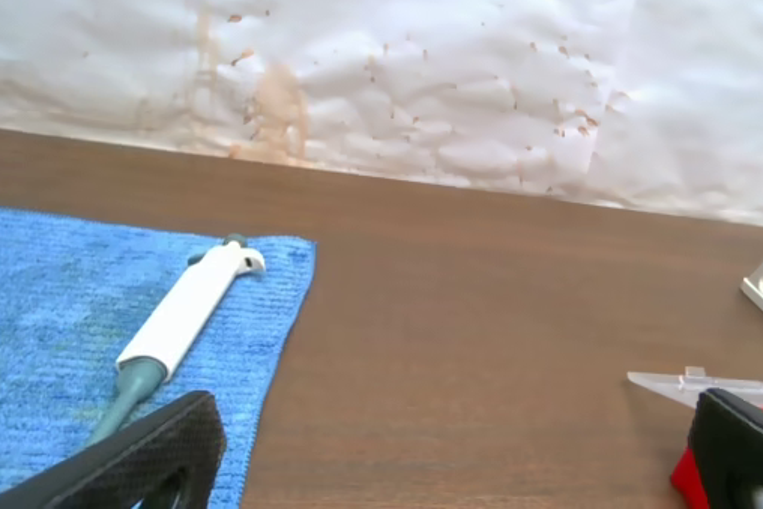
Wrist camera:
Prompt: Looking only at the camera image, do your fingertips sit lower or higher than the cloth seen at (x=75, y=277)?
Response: Lower

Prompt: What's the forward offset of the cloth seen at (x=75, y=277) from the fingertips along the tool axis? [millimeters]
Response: Approximately 218 millimeters

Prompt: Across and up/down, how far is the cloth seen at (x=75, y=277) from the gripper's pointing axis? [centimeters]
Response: Left: 28.6 centimeters, down: 10.9 centimeters

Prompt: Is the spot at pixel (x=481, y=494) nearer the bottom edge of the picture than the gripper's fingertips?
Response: Yes

